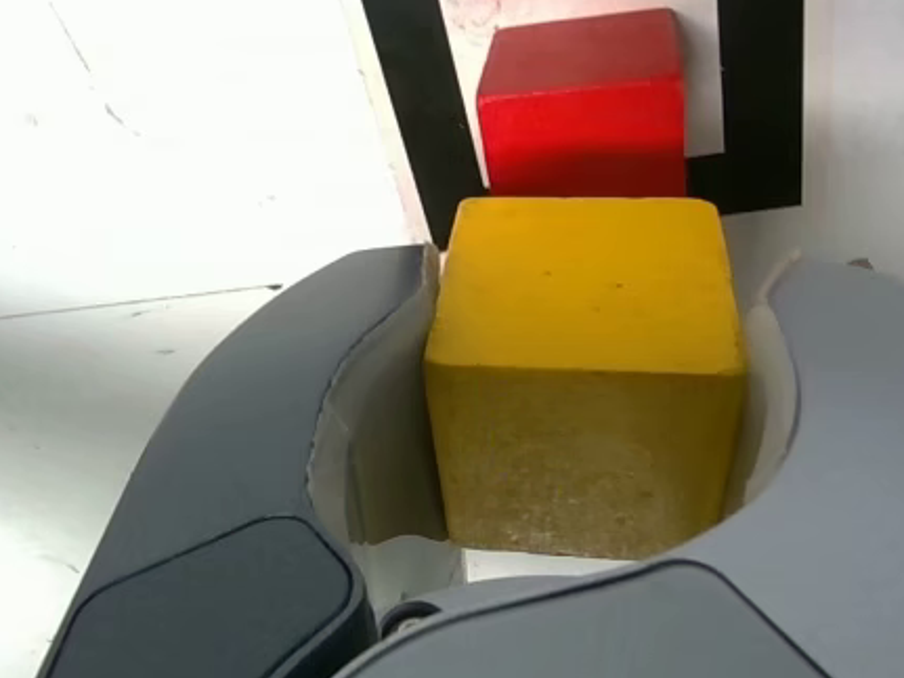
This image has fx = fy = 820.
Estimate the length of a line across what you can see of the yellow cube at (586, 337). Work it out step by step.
Physical size: about 5.3 cm
Edge pixels: (586, 198), (586, 553)
Apparent size = 553 - 198 = 355 px
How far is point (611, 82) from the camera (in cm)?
15.6
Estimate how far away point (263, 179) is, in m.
0.227
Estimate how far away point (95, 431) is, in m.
0.306
